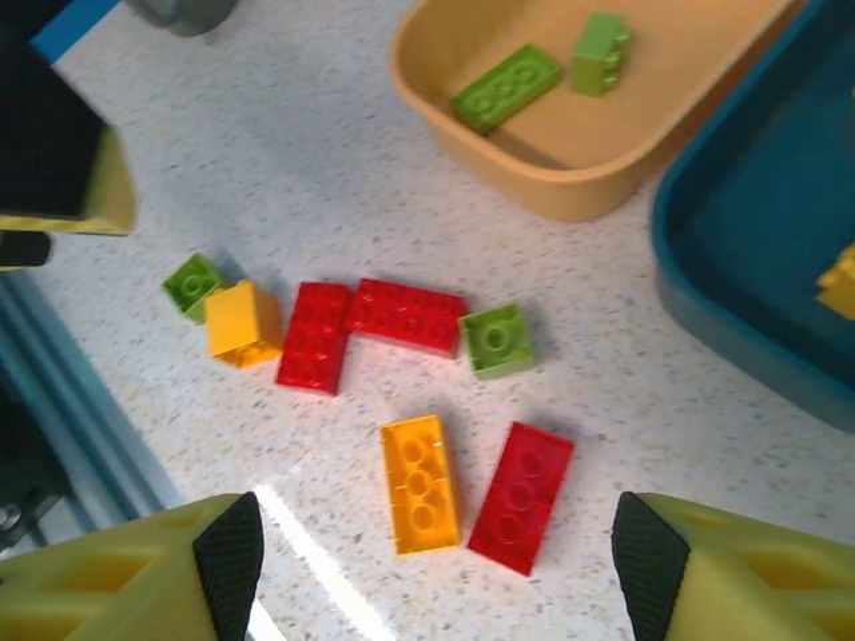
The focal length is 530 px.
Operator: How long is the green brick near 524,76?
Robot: Approximately 0.065 m.
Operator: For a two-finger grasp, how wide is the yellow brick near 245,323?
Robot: Approximately 0.042 m.
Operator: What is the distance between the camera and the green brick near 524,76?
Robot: Approximately 0.329 m.
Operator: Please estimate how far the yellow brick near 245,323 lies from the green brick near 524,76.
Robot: Approximately 0.230 m.
